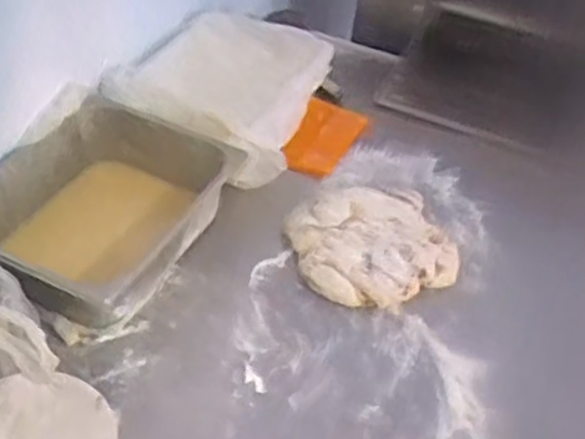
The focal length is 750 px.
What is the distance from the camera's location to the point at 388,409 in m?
0.87

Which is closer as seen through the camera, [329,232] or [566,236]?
[329,232]

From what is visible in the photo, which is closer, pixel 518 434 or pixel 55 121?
pixel 518 434

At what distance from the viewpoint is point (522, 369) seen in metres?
1.01

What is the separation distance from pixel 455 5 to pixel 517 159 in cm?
47.6

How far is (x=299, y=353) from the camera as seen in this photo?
907mm

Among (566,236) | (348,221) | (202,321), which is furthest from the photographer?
(566,236)

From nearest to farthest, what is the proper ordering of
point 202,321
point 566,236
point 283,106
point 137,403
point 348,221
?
point 137,403 → point 202,321 → point 348,221 → point 283,106 → point 566,236

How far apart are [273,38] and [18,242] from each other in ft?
1.79

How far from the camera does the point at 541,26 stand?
144.2cm

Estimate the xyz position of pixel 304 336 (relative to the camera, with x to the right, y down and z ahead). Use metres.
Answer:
(0.015, 0.143, 0.924)

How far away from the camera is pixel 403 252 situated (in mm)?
1011

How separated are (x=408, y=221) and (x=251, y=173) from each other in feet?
0.77

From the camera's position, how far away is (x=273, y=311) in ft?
3.11

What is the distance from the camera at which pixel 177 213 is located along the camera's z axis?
1087 mm

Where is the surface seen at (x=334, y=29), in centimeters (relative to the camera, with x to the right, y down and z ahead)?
(12.3, -55.4, 219.5)

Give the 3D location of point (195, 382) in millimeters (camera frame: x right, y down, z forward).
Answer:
(-113, 188, 869)

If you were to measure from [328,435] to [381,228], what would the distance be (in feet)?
1.03

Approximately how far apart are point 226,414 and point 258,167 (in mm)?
376

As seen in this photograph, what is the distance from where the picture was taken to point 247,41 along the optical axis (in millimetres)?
1270

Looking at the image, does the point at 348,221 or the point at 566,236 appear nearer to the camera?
the point at 348,221

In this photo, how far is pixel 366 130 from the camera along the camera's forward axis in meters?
1.21

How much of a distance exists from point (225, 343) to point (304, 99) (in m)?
0.53
